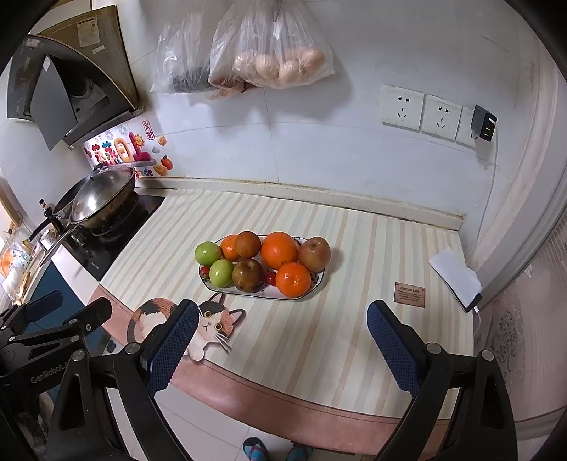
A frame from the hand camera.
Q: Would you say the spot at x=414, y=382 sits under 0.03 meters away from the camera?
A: No
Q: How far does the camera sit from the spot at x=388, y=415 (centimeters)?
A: 24.4 centimeters
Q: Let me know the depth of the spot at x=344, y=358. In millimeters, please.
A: 331 millimeters
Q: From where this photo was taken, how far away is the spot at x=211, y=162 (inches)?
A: 25.0 inches
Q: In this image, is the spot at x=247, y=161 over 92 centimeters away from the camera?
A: No
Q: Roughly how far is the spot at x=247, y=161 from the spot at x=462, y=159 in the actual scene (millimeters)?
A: 563 millimeters
